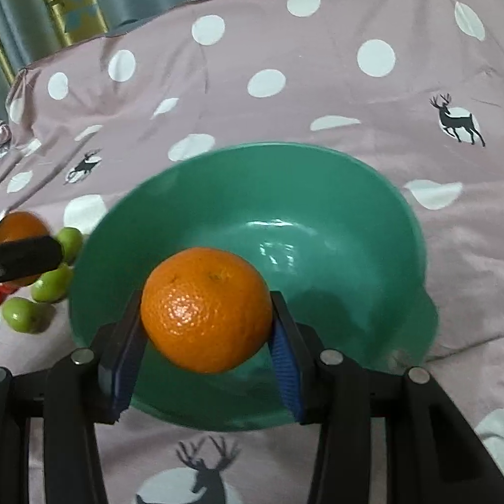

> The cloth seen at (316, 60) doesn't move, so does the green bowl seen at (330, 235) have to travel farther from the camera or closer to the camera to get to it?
farther
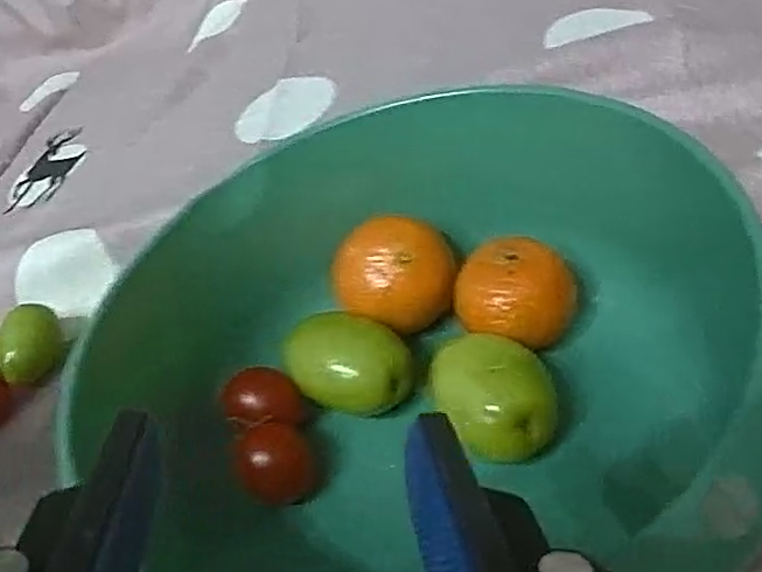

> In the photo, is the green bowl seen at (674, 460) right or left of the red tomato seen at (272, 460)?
right
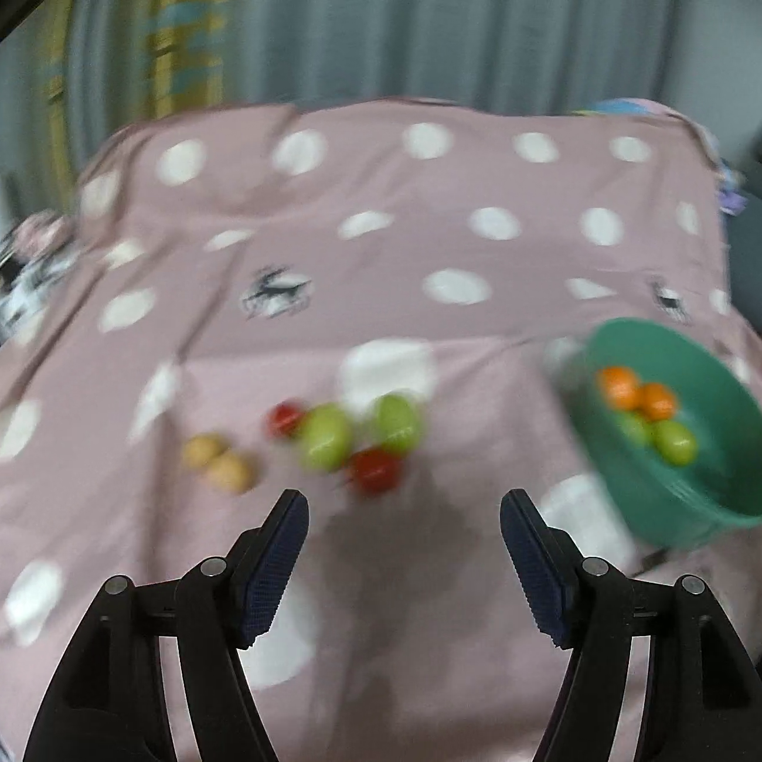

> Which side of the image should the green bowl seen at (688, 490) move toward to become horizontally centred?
left
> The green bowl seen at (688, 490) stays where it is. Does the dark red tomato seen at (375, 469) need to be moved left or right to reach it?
right
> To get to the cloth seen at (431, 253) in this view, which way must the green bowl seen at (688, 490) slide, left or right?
left
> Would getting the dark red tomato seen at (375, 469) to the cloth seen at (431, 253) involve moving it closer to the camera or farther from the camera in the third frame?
farther
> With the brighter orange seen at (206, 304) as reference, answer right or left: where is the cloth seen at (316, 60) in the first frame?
right
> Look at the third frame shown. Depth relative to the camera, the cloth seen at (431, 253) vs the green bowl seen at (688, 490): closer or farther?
farther
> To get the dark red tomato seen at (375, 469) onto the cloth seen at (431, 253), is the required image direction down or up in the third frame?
up
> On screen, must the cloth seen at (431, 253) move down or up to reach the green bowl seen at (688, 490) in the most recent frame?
down
